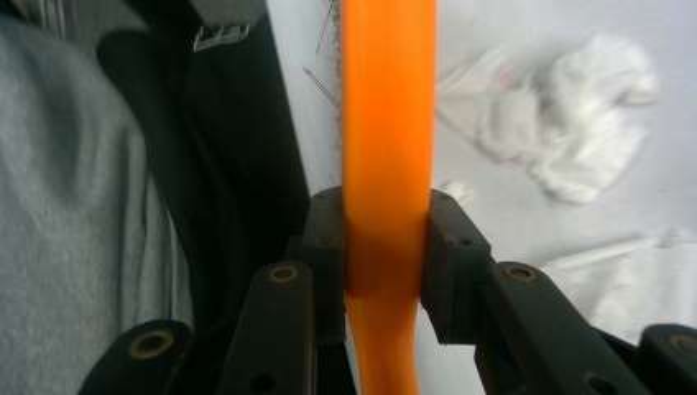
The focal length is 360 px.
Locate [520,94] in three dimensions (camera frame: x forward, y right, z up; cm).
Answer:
(17.0, 8.2, 4.9)

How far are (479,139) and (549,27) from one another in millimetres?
63

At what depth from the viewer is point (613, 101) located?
16.1 cm

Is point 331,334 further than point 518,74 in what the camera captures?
No

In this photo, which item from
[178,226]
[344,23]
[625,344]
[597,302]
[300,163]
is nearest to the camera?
[625,344]

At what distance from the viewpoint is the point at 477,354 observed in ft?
0.26

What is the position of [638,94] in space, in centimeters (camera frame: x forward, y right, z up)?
(15.9, 13.1, 4.6)

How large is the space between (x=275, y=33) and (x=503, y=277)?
0.602 feet

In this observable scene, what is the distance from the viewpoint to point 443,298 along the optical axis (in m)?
0.08

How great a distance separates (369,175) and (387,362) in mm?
51

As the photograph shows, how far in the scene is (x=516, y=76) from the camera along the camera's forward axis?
0.17m

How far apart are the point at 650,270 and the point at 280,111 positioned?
0.646ft

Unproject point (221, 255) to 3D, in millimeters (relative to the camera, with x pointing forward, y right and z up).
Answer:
(236, -84, -39)

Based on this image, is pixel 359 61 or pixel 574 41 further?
pixel 574 41

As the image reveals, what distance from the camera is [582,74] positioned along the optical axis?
0.17 metres

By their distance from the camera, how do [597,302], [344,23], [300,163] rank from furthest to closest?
[300,163], [597,302], [344,23]

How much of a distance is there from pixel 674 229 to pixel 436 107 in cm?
11.5

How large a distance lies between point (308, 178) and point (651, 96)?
0.16 meters

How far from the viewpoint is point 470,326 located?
78 mm

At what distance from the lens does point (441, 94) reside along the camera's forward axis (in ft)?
0.58

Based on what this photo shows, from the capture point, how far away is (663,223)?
0.15m

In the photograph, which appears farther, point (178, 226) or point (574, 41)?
point (178, 226)

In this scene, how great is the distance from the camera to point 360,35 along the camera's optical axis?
3.16 inches
